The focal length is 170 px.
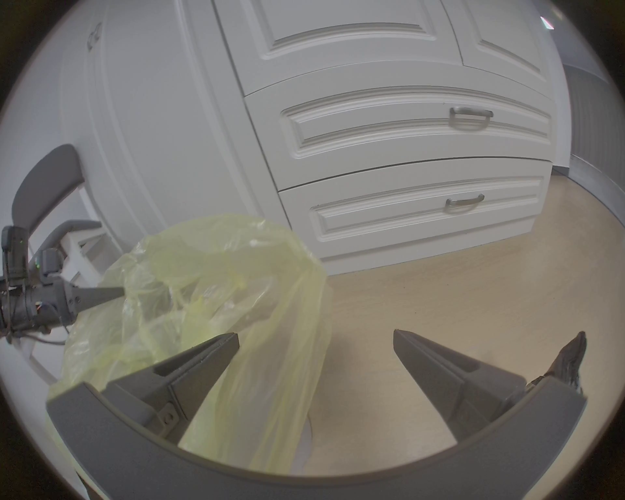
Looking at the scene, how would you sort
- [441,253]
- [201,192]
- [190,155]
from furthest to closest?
[441,253] > [201,192] > [190,155]

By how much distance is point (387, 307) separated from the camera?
0.346 meters

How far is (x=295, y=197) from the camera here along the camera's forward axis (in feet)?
1.051

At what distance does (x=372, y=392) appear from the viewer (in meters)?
0.224

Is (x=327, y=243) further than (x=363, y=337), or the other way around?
(x=327, y=243)

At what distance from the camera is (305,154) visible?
0.884 ft

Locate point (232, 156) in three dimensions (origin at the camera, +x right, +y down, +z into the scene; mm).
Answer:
(-148, -176, 271)

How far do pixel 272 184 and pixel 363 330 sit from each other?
0.345 metres

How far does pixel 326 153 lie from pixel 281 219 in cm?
16.3

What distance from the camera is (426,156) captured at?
0.247m

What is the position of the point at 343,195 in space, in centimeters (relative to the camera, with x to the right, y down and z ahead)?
(6.1, -10.5, 31.3)

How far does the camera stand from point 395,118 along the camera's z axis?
21.6 cm

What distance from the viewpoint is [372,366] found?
0.856 feet

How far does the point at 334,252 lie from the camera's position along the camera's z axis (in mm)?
401

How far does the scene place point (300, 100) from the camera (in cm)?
21.1

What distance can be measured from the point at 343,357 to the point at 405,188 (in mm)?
348

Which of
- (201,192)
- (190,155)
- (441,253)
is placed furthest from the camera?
(441,253)

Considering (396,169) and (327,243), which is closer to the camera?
(396,169)

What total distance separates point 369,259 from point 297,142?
12.45 inches

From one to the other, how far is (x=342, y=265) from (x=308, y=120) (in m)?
0.333

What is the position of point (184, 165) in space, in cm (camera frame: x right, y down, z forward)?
(-26.8, -17.8, 27.8)

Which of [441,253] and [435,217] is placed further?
[441,253]

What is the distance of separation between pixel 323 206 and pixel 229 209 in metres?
0.206
